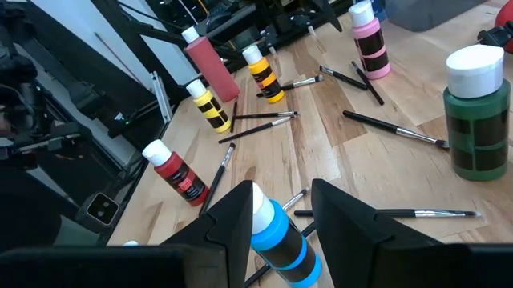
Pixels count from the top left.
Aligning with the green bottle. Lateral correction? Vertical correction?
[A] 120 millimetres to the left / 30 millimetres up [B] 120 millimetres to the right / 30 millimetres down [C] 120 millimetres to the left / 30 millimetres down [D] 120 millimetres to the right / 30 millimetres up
D
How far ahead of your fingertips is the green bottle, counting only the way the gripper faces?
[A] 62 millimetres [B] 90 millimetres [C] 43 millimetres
A
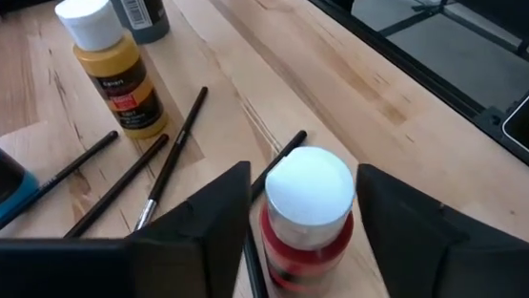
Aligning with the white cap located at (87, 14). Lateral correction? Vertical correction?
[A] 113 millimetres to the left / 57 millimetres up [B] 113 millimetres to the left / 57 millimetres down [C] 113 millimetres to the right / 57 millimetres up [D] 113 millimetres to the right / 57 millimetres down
A
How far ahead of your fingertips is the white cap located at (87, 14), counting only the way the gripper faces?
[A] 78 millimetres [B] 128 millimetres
A
